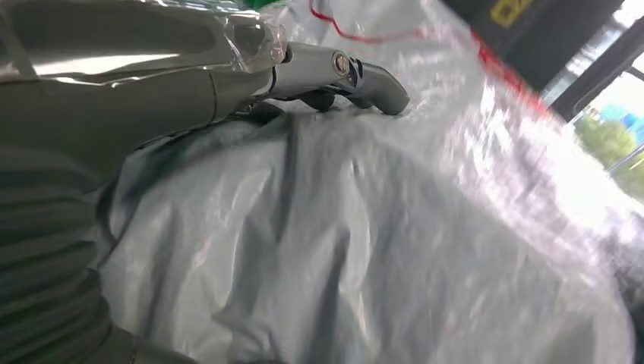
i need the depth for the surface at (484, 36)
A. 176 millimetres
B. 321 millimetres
B
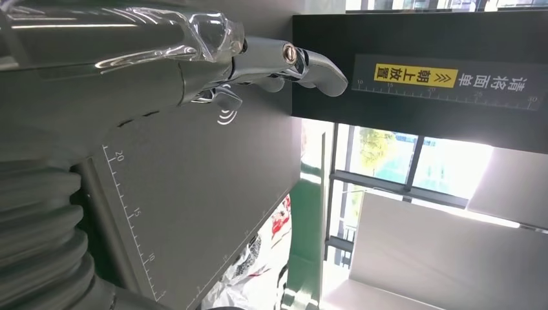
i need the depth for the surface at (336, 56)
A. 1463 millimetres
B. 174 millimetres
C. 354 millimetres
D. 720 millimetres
C
